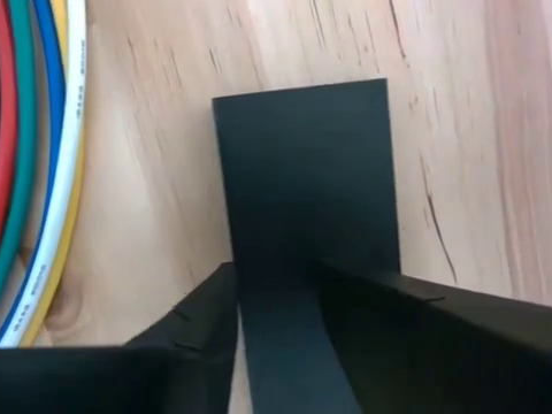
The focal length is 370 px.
Operator: Is the spot at pixel (544,298) at less than 6 cm from the camera? Return a boolean.
Robot: False
Operator: distance camera the spot at pixel (406,363)
Round it.
Robot: Approx. 7 cm
Operator: What depth does the camera see the spot at pixel (268,101) at? Round it.
Robot: Approx. 9 cm
Operator: is the spot at pixel (267,121) further away than 20 cm from cam
Return a boolean.
Robot: False
Operator: Is the spot at pixel (367,282) nearer than 20 cm to the camera or not? Return a boolean.
Robot: True
Operator: Camera-to-spot at pixel (452,60) range? Round it.
Robot: Approx. 12 cm
Operator: From where this photo was taken, how far away is the spot at pixel (53,175)? Round it.
Robot: Approx. 10 cm
